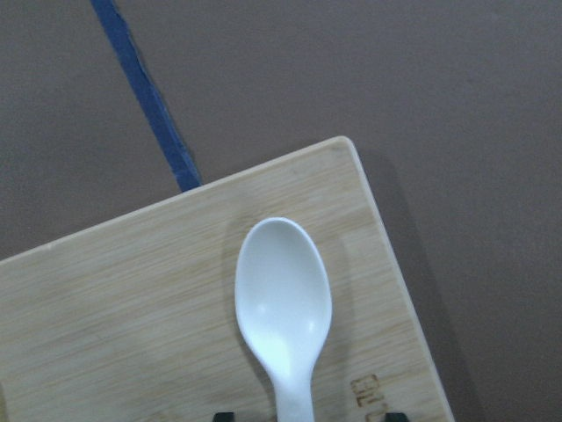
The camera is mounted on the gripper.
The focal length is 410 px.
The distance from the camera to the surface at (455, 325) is 6.6 inches.
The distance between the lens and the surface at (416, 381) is 5.8 inches.
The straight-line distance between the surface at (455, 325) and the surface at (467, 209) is 1.9 inches.
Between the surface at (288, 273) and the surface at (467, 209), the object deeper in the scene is the surface at (467, 209).
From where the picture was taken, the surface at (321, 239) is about 5.8 inches away.
